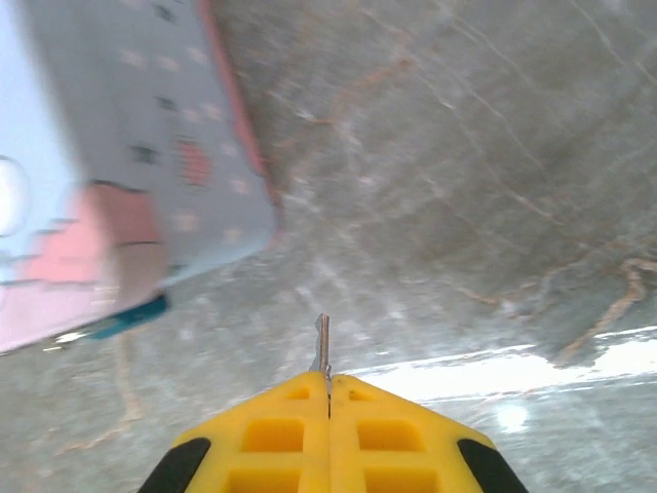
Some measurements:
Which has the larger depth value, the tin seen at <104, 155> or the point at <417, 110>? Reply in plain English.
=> As for the tin seen at <104, 155> and the point at <417, 110>, the farther away is the point at <417, 110>.
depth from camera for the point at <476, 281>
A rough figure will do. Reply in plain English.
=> Judging by eye, the point at <476, 281> is 0.13 m from the camera.
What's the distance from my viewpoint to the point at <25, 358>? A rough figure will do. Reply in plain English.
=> The point at <25, 358> lies at roughly 0.24 m from the camera.
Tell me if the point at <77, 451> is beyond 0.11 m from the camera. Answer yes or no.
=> yes
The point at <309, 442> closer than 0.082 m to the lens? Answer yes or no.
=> yes
